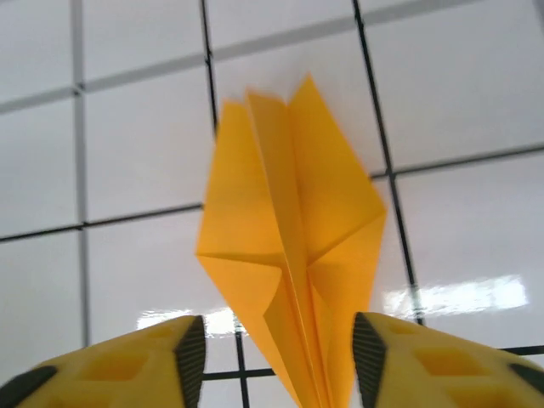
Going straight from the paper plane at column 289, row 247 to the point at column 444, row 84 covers 5 in.
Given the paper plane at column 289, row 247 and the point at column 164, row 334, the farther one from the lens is the paper plane at column 289, row 247.
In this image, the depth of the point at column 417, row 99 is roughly 8 in.
